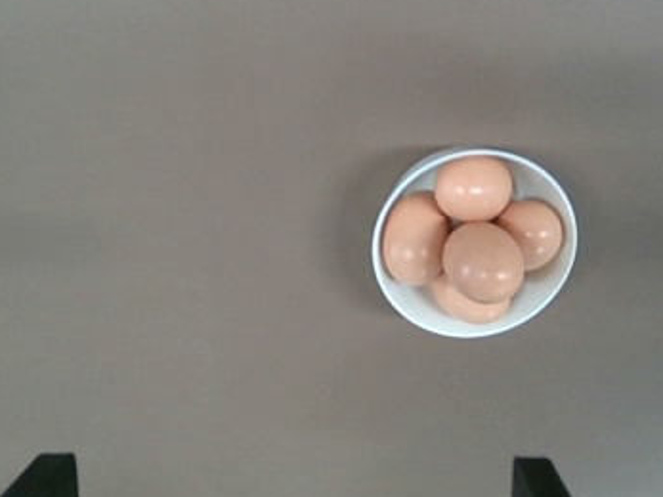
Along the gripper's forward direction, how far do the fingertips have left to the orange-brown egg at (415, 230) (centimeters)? 25.7
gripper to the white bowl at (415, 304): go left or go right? right
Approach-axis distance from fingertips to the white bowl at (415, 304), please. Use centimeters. 27.5
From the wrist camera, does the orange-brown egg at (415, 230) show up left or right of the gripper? right
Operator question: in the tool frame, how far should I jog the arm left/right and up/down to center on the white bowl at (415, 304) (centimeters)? right: 5.2, then down: 3.2
